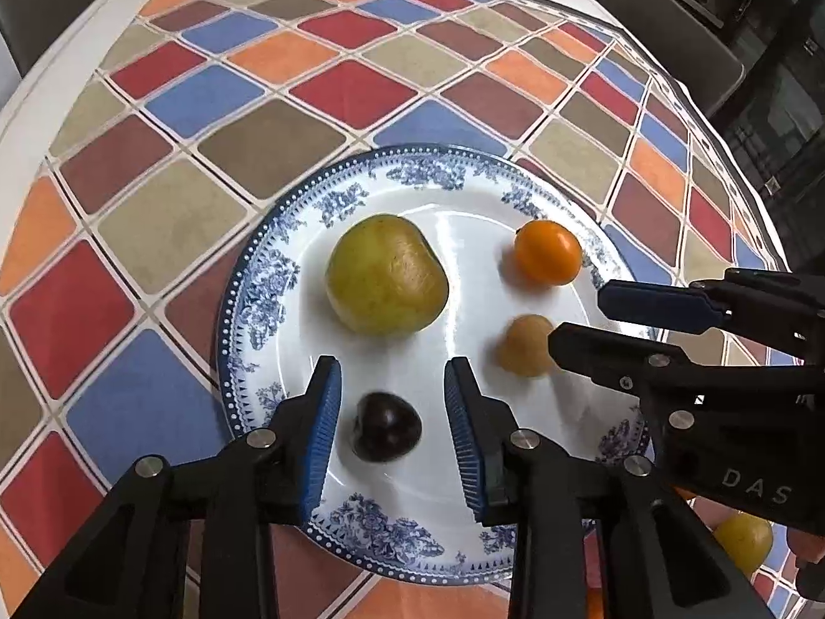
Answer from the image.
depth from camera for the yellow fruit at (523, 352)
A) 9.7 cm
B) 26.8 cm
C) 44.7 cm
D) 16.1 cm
D) 16.1 cm
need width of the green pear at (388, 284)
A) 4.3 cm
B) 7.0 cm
A) 4.3 cm
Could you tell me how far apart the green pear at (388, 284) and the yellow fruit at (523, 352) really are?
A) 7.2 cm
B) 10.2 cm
A) 7.2 cm
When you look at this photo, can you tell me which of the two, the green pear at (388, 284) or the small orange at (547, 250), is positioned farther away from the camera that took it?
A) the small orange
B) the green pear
A) the small orange
